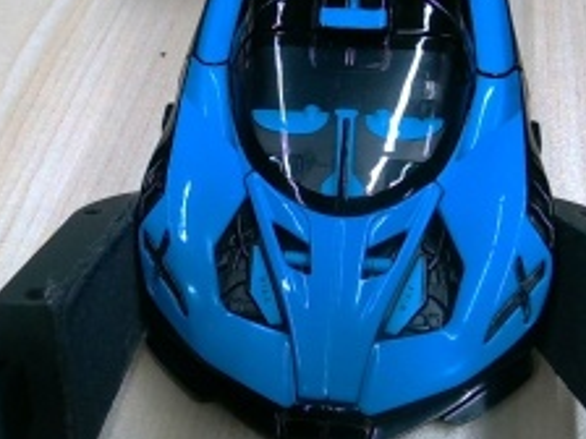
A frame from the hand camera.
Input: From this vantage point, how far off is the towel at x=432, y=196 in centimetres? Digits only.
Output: not in this picture
Input: Where in the image can you see the car?
Output: x=344, y=178
Input: In the actual world, point x=48, y=429 is how far from point x=576, y=408 in centimetres? Digits only.
Output: 8.3
